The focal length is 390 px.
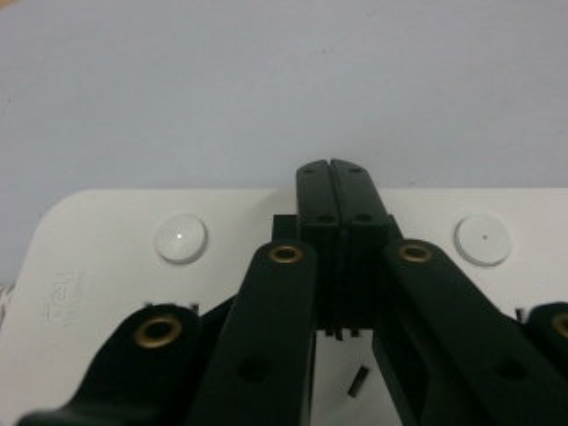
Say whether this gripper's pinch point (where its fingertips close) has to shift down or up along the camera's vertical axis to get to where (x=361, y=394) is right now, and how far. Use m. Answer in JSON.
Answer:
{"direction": "down", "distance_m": 0.049}

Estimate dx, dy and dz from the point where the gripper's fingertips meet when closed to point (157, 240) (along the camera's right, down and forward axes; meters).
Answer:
(-0.046, 0.012, 0.005)

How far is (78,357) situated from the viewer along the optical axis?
0.102 meters

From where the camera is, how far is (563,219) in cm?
10.6

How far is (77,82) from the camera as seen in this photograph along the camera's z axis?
190 millimetres

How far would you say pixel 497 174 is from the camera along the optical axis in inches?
5.77

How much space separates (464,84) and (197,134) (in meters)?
0.119

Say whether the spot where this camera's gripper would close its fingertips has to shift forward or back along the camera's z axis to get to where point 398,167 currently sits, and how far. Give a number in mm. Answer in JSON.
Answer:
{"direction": "forward", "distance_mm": 45}

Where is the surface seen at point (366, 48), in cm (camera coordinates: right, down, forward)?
(3.9, -7.8, 18.1)

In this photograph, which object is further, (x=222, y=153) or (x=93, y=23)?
(x=93, y=23)

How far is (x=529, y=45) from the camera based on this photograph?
6.79 inches

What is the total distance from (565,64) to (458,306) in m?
0.170

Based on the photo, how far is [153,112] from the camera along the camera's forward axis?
17.7 cm

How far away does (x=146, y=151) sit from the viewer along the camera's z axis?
16.8 cm

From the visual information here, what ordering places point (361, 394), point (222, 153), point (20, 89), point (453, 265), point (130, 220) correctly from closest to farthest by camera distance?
point (453, 265)
point (361, 394)
point (130, 220)
point (222, 153)
point (20, 89)

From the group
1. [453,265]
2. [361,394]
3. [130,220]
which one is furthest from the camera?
[130,220]

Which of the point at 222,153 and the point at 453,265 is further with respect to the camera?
the point at 222,153

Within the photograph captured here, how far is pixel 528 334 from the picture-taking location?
5.5cm

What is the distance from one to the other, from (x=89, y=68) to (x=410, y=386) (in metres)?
0.202

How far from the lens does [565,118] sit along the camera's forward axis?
15.4cm

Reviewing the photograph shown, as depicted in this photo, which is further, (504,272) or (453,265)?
(504,272)

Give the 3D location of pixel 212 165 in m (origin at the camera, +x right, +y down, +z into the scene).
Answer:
(-0.030, -0.020, 0.162)

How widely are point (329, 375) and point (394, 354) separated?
3.4 cm

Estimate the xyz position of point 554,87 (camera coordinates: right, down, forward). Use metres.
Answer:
(0.118, -0.055, 0.161)

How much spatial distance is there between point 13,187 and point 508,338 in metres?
0.188

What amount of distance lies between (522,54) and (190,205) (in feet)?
0.536

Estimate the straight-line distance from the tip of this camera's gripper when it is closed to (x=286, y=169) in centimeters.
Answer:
5.2
